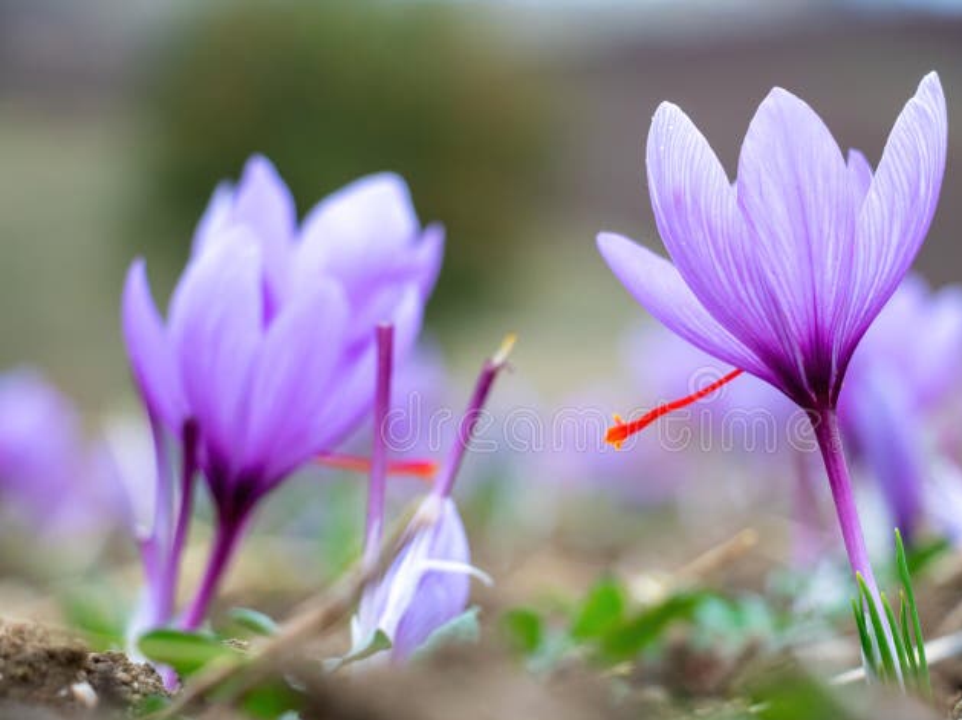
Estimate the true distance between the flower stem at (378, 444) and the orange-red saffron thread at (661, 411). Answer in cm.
About 4.5 cm apart.

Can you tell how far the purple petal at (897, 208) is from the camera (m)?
Approximately 0.267 m.

